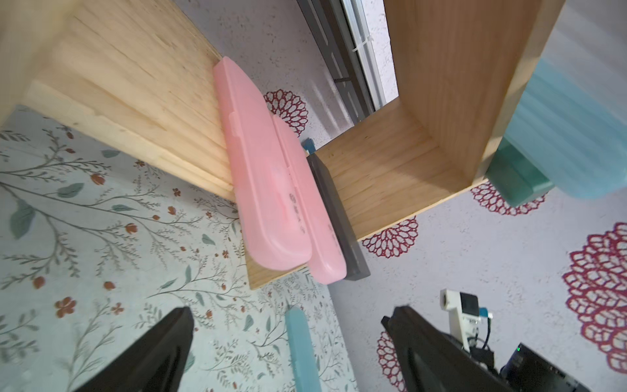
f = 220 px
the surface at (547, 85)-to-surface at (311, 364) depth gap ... 33 cm
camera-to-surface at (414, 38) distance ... 24 cm
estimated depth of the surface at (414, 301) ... 70 cm
